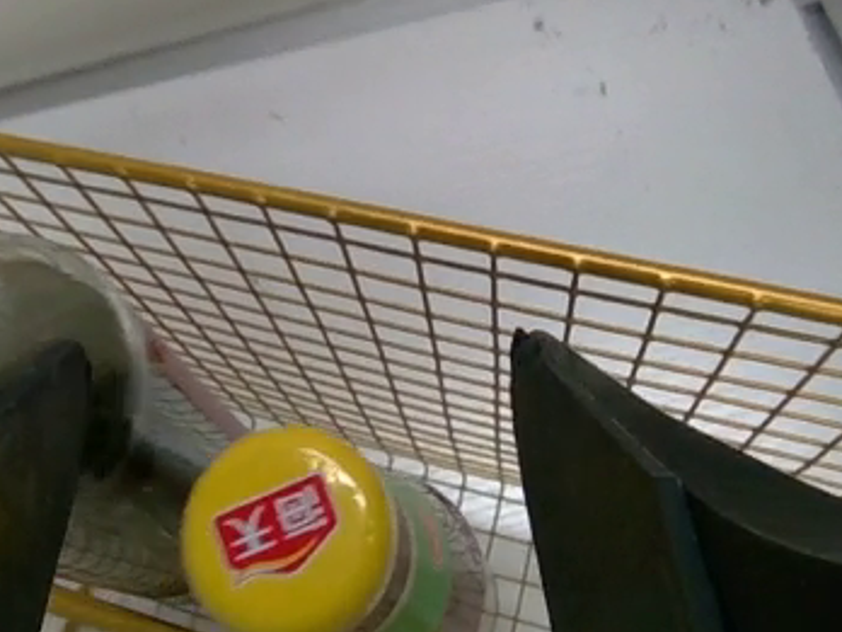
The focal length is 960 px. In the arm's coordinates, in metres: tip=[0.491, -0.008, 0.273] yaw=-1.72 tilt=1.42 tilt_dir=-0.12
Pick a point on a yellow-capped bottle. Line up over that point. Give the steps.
Yellow-capped bottle: pixel (330, 558)
Where the gripper would land: (442, 610)
Error right in the picture ≈ 0.002 m
Error up in the picture ≈ -0.028 m (measured parallel to the ground, though from here the point appears above the landing spot)
Picture right, in the arm's axes = (cos(yaw), sin(yaw)) = (cos(-1.72), sin(-1.72)) = (-0.149, -0.989)
Picture up, in the arm's axes = (-sin(yaw), cos(yaw)) = (0.989, -0.149)
Move = error right × picture right + error up × picture up = 0.002 × (-0.149, -0.989) + (-0.028) × (0.989, -0.149) = (-0.028, 0.002) m
Goal = tip + move = (0.491, -0.008) + (-0.028, 0.002) = (0.463, -0.006) m
Distance to move = √((-0.028)² + 0.002²) = 0.028 m
Lined up before moving (within 0.02 m)? 0.028 ≥ 0.02, so no
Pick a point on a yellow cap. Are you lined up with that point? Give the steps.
Yellow cap: pixel (286, 526)
Where the gripper would land: (442, 610)
Error right in the picture ≈ -0.005 m
Error up in the picture ≈ -0.023 m (measured parallel to the ground, though from here the point appears above the landing spot)
Picture right, in the arm's axes = (cos(yaw), sin(yaw)) = (cos(-1.72), sin(-1.72)) = (-0.149, -0.989)
Picture up, in the arm's axes = (-sin(yaw), cos(yaw)) = (0.989, -0.149)
Move = error right × picture right + error up × picture up = -0.005 × (-0.149, -0.989) + (-0.023) × (0.989, -0.149) = (-0.022, 0.008) m
Goal = tip + move = (0.491, -0.008) + (-0.022, 0.008) = (0.469, 0.000) m
Distance to move = √((-0.022)² + 0.008²) = 0.023 m
Lined up (within 0.02 m)? 0.023 ≥ 0.02, so no
